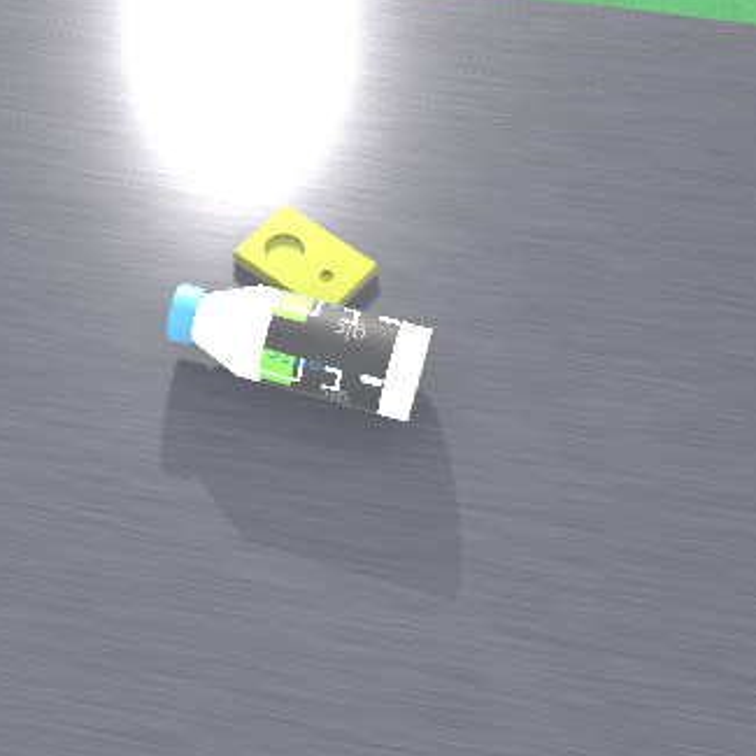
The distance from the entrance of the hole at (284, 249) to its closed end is 0.004 m.
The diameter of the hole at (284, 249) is 0.023 m.
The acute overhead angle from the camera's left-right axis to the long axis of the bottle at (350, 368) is 14°.
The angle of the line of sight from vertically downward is 32°.
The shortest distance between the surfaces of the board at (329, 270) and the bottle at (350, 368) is 0.012 m.
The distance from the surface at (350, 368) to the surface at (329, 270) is 0.091 m.
